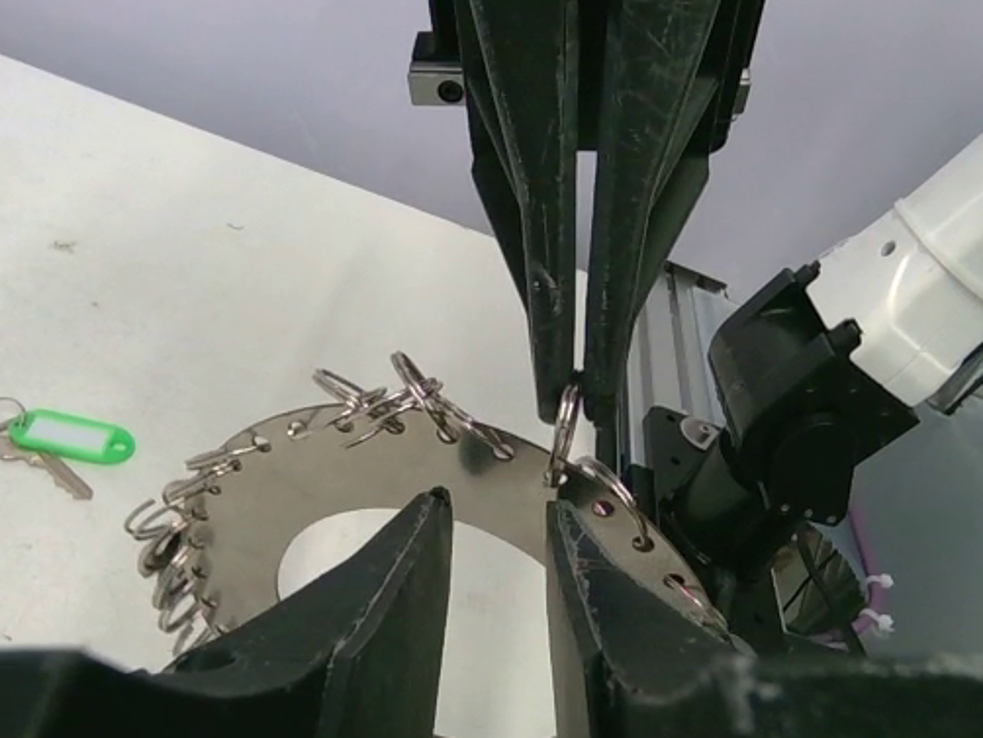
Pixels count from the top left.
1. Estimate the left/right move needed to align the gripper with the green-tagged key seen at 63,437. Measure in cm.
left 19
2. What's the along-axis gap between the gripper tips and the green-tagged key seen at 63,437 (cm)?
12
